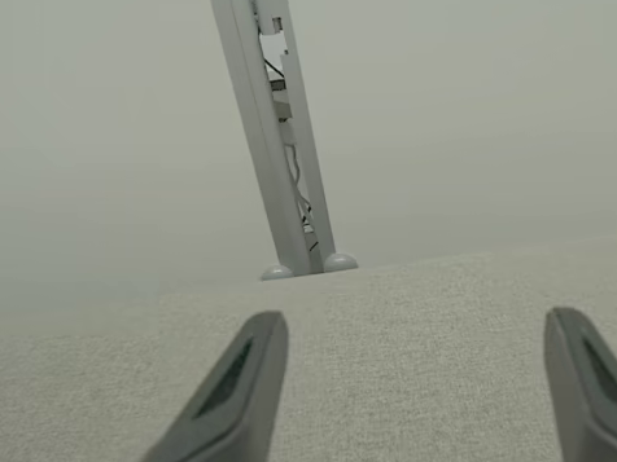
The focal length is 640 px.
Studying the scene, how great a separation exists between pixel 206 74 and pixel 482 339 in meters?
0.450

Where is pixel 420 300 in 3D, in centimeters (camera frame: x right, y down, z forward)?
(6.6, 4.1, 37.2)

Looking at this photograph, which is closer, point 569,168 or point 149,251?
point 569,168

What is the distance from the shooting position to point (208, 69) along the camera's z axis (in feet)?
2.184

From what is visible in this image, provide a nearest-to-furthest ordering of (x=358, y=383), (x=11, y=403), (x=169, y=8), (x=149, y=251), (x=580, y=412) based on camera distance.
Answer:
1. (x=580, y=412)
2. (x=358, y=383)
3. (x=11, y=403)
4. (x=169, y=8)
5. (x=149, y=251)

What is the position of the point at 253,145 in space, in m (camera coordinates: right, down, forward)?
(-0.056, -0.089, 0.696)

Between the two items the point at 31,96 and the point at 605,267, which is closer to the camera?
the point at 605,267

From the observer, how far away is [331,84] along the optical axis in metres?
0.666

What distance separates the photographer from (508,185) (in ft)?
2.258

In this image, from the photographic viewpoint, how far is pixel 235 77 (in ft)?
2.192

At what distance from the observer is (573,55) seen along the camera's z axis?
62.6 centimetres

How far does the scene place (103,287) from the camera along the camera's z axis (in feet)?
2.529

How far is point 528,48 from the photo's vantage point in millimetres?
628

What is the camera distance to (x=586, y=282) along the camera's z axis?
1.163 ft

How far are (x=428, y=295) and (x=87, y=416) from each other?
191 mm

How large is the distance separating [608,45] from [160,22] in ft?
1.446

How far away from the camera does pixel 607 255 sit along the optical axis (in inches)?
15.08

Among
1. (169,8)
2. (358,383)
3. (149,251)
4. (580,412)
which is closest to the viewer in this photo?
(580,412)

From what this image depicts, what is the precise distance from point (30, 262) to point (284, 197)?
0.293 meters

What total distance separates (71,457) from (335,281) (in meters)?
0.188

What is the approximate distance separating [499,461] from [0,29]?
0.627 meters

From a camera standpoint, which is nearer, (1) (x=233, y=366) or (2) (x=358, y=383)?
(1) (x=233, y=366)

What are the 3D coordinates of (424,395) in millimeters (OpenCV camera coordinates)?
(52, 75, 283)
